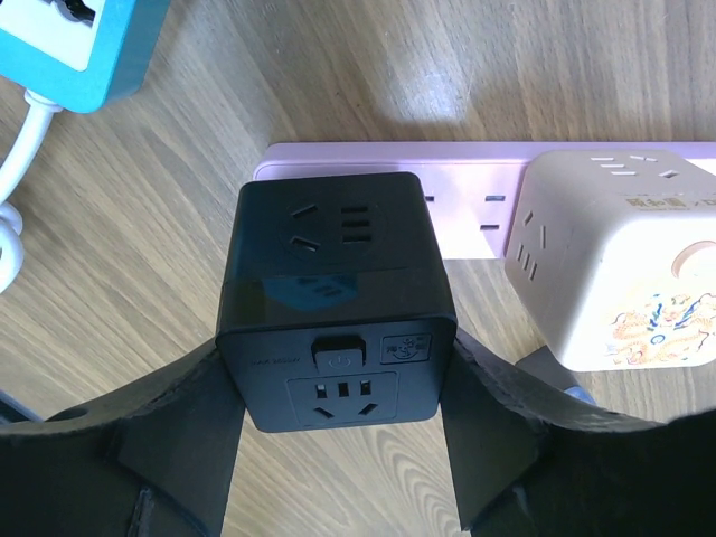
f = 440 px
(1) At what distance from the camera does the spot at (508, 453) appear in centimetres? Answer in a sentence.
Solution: Looking through the camera, the spot at (508, 453) is about 7.5 cm away.
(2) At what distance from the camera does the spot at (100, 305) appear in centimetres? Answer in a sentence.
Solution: Looking through the camera, the spot at (100, 305) is about 22.7 cm away.
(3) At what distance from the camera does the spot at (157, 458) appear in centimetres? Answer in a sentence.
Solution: Looking through the camera, the spot at (157, 458) is about 7.9 cm away.
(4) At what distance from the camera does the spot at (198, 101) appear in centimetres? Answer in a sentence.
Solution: Looking through the camera, the spot at (198, 101) is about 17.3 cm away.
